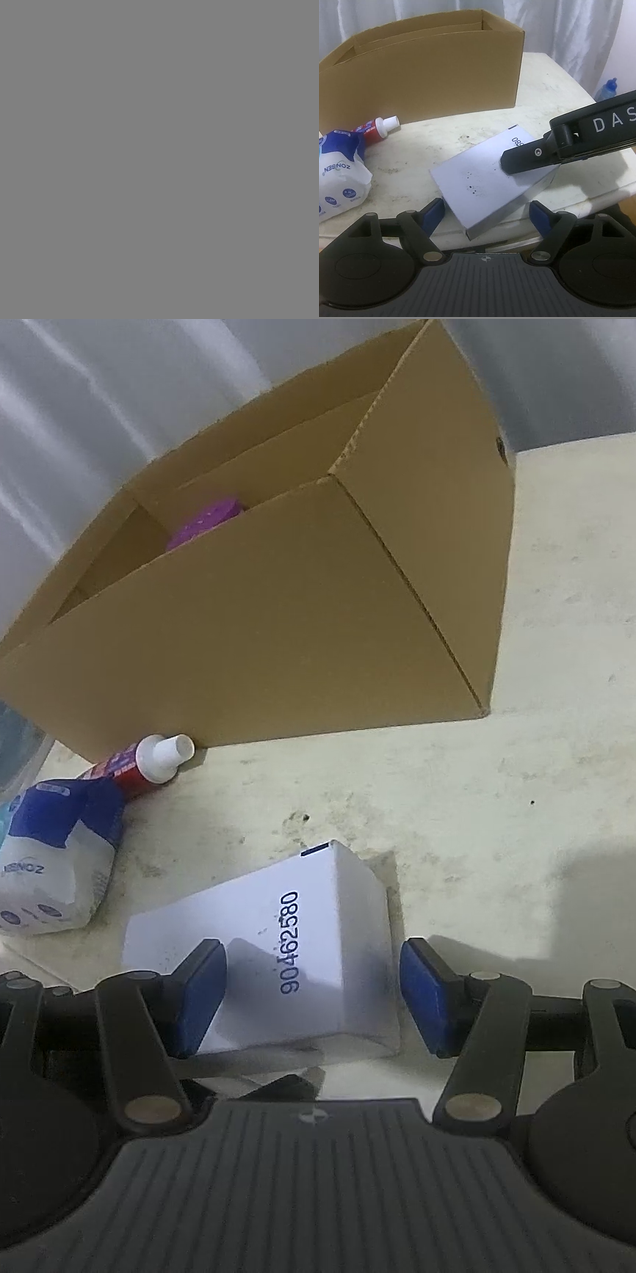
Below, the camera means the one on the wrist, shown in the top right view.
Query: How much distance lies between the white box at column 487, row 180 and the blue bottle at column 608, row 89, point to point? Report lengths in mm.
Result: Approximately 1164 mm.
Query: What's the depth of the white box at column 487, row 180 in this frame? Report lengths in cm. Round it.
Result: It's 13 cm away.
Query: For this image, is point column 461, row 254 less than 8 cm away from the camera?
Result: Yes
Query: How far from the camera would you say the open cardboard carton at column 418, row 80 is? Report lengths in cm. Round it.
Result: Maybe 19 cm.
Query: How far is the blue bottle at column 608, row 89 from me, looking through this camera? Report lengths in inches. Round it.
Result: Approximately 34 in.
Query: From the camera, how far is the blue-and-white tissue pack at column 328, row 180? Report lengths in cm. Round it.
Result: About 12 cm from the camera.
